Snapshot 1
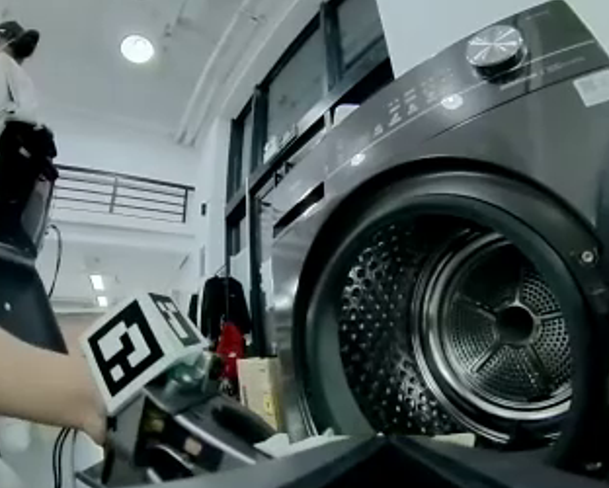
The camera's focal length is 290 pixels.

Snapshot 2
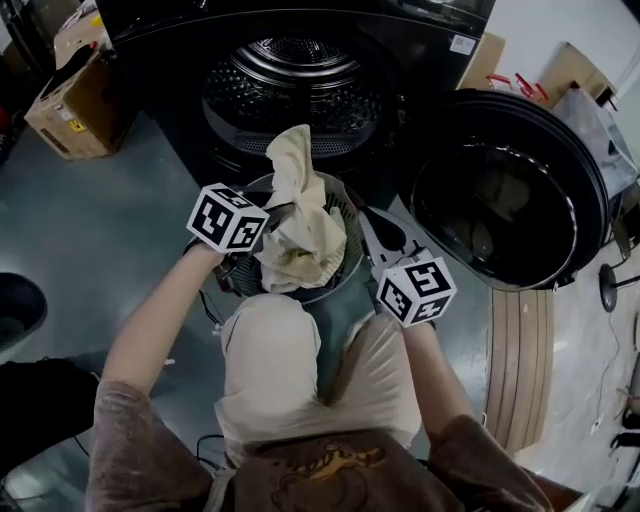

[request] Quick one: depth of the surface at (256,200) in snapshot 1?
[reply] Roughly 3.90 metres from the viewpoint.
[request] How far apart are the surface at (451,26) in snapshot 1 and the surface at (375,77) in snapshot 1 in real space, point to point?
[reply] Just about 0.98 metres.
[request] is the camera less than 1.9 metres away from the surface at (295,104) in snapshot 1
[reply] no
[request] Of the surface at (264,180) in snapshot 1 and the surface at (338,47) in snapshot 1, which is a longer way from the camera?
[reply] Looks like the surface at (264,180) in snapshot 1.
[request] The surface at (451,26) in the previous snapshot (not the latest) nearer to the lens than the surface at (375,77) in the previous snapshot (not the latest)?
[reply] yes
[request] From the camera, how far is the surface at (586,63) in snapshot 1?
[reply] The camera is 0.18 metres from the surface at (586,63) in snapshot 1.
